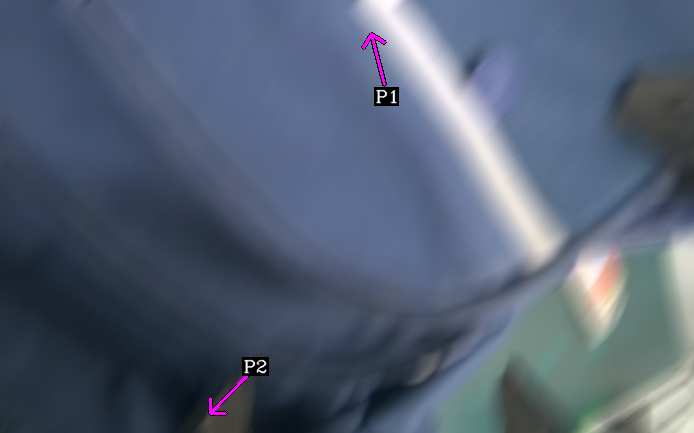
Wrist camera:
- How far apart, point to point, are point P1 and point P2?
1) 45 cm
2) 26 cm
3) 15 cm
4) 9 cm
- 4
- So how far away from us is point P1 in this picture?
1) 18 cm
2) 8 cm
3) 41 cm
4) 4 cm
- 2
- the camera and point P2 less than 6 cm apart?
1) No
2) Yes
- 1
